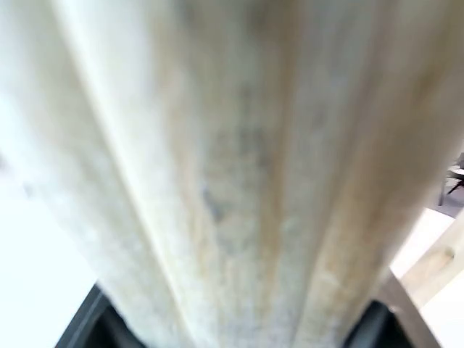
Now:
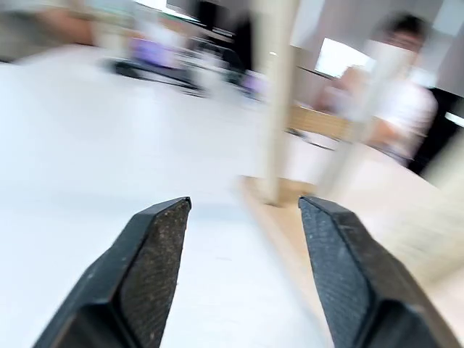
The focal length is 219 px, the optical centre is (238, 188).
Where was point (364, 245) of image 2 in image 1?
on the gripper
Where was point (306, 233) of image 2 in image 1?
moved
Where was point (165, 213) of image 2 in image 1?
on the gripper
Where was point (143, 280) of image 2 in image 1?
on the gripper
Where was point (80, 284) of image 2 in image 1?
on the gripper
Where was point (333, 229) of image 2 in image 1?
on the gripper
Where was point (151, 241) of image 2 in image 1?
on the gripper
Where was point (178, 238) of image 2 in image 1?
on the gripper
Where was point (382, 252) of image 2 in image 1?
on the gripper
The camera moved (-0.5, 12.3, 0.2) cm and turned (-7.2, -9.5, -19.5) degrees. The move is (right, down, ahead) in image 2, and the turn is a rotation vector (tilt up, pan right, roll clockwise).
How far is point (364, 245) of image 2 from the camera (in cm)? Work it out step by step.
Match in image 1: it moves with the camera, so can't triangulate
Depth by eye ≈ 6.1 cm
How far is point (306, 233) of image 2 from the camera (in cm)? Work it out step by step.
Match in image 1: it moved, so can't triangulate
Depth by eye ≈ 9.4 cm
